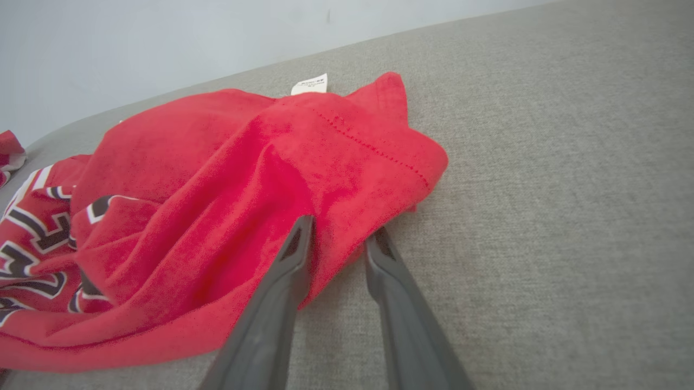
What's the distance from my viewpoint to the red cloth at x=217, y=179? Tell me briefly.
Roughly 13 cm.
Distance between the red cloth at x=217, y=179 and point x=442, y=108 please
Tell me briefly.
Estimated: 14 cm.
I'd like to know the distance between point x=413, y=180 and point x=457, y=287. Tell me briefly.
I'd say 5 cm.
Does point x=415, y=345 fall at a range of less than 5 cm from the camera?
nope
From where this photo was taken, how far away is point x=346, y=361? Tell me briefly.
About 10 cm from the camera.
